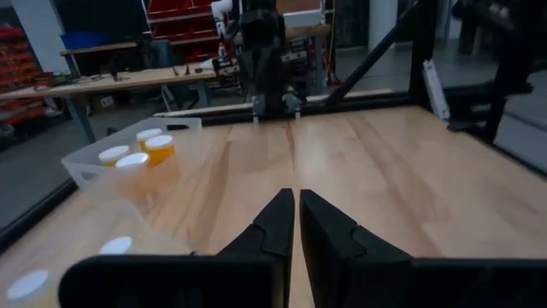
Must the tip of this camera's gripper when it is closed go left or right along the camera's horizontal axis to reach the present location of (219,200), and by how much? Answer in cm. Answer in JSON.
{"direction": "left", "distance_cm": 9.3}

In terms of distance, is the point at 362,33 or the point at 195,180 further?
the point at 362,33

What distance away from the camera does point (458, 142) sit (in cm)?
49.7

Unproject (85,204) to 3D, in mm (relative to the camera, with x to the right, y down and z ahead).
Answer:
(-308, 78, 442)

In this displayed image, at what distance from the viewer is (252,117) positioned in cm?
72.5

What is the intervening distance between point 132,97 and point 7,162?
5.352 feet

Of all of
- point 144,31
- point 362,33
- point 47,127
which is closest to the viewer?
point 47,127

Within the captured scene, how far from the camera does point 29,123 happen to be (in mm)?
3738

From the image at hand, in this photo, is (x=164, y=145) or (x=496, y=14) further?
(x=496, y=14)

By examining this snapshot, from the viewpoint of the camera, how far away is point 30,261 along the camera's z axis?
0.33 m

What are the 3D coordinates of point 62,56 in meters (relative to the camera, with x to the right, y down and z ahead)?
(-3.513, -1.645, 4.511)

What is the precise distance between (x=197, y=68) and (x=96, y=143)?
2.12 metres

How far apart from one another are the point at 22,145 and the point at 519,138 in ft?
17.63

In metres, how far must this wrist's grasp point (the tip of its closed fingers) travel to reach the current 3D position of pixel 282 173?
0.35

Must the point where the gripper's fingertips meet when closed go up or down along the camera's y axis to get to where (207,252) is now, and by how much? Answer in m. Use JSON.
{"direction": "down", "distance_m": 0.089}

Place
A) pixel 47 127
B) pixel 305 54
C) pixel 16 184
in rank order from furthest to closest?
pixel 47 127
pixel 16 184
pixel 305 54

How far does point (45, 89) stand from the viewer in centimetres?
236.7

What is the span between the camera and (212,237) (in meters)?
0.33

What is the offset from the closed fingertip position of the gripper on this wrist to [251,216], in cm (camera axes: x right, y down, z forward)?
(-4.2, 5.9, 25.5)

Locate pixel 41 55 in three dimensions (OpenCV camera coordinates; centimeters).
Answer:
(-377.5, -163.4, 440.7)

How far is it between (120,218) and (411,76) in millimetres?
692

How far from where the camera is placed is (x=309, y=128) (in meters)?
0.64

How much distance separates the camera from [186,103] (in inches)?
137.46

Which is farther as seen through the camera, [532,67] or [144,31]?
[144,31]

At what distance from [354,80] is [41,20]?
18.473 ft

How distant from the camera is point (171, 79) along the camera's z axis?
2.12 metres

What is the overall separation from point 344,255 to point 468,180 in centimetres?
42.0
